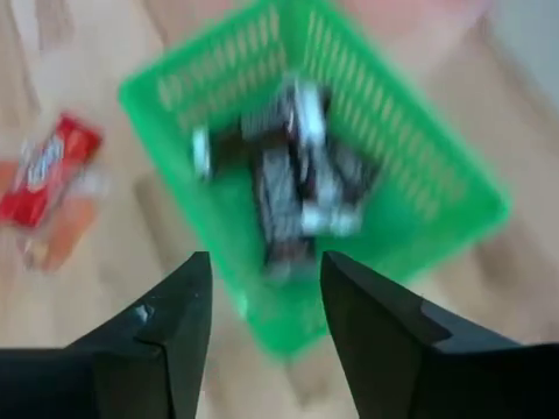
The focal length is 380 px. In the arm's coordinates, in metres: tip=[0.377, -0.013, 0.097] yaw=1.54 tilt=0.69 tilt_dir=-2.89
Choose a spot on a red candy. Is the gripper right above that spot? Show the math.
Red candy: at (70, 147)
Spot straight below the gripper: (302, 296)
Error right in the image ≈ -0.139 m
Error up in the image ≈ 0.092 m
Image right, in the arm's axes = (cos(yaw), sin(yaw)) = (cos(1.54), sin(1.54)) = (0.031, 1.000)
Image up, in the arm's axes = (-sin(yaw), cos(yaw)) = (-1.000, 0.031)
Move = error right × image right + error up × image up = -0.139 × (0.031, 1.000) + 0.092 × (-1.000, 0.031) = (-0.096, -0.136) m
Target = tip + move = (0.377, -0.013) + (-0.096, -0.136) = (0.281, -0.149) m
Length of the move = √((-0.096)² + (-0.136)²) = 0.166 m
Lined up (within 0.02 m)? 0.166 ≥ 0.02, so no
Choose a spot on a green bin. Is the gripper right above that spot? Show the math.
Green bin: at (437, 205)
Spot straight below the gripper: (302, 296)
Error right in the image ≈ 0.067 m
Error up in the image ≈ 0.040 m
Image right, in the arm's axes = (cos(yaw), sin(yaw)) = (cos(1.54), sin(1.54)) = (0.031, 1.000)
Image up, in the arm's axes = (-sin(yaw), cos(yaw)) = (-1.000, 0.031)
Move = error right × image right + error up × image up = 0.067 × (0.031, 1.000) + 0.040 × (-1.000, 0.031) = (-0.038, 0.068) m
Target = tip + move = (0.377, -0.013) + (-0.038, 0.068) = (0.339, 0.055) m
Length of the move = √((-0.038)² + 0.068²) = 0.078 m
Lined up (within 0.02 m)? 0.078 ≥ 0.02, so no
